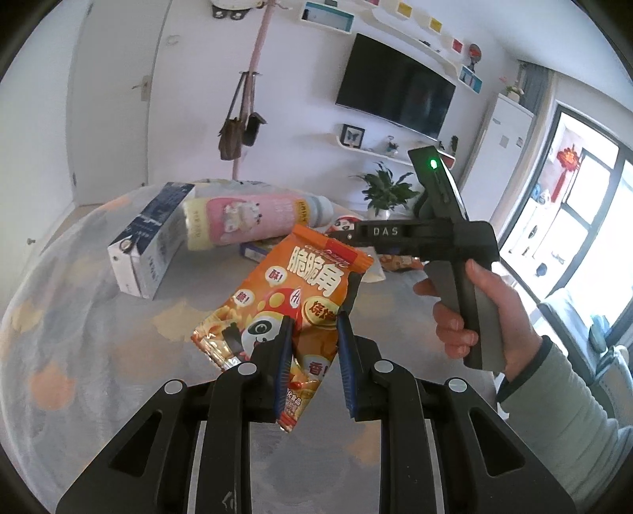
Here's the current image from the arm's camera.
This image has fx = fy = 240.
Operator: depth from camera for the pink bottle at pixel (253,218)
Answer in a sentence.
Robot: The camera is separated from the pink bottle at pixel (253,218) by 22.0 centimetres.
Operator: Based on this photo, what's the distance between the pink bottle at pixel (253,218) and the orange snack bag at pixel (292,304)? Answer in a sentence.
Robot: A straight line from the pink bottle at pixel (253,218) to the orange snack bag at pixel (292,304) would be 12.3 centimetres long.
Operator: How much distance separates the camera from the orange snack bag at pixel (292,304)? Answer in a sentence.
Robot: The distance between the lens and the orange snack bag at pixel (292,304) is 12.5 centimetres.
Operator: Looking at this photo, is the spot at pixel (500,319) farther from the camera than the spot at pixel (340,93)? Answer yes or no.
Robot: No
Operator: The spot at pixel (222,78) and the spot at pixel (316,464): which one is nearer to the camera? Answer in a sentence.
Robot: Of the spot at pixel (222,78) and the spot at pixel (316,464), the shallower in depth is the spot at pixel (316,464).
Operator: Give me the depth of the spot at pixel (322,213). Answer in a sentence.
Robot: From the viewpoint of this photo, the spot at pixel (322,213) is 27.7 centimetres away.
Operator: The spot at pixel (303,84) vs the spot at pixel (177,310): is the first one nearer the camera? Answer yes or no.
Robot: No
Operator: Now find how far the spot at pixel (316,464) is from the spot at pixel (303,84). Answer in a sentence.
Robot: The estimated distance from the spot at pixel (316,464) to the spot at pixel (303,84) is 186.6 centimetres.
